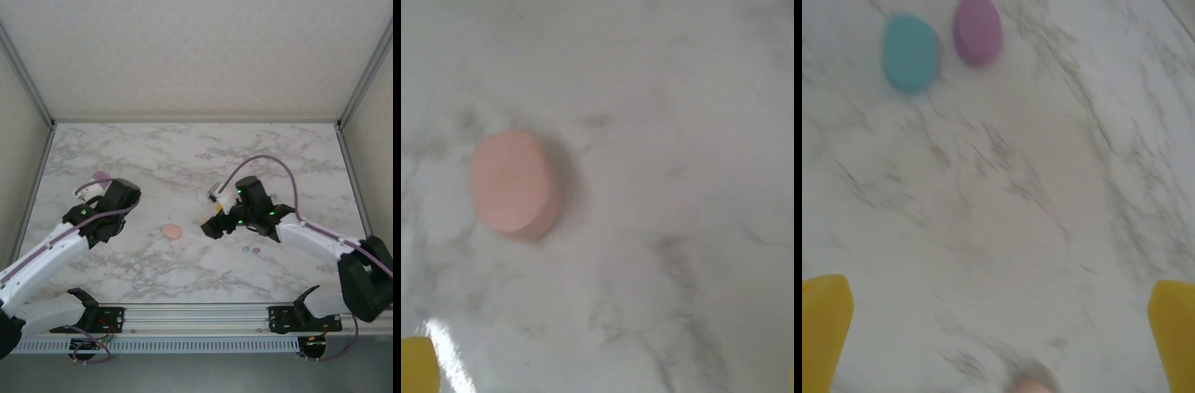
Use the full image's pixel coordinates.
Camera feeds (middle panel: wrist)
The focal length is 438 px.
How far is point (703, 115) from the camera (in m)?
0.238
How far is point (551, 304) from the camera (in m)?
0.214
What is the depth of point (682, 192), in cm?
22.3
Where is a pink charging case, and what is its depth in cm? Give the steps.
Position in the image: (515, 183)
Edge pixels: (517, 129), (517, 239)
Apparent size = 239 - 129 = 110 px
Real size ≈ 5.9 cm
Distance = focal length × real size / apparent size = 438 × 5.9 / 110 = 23.5 cm
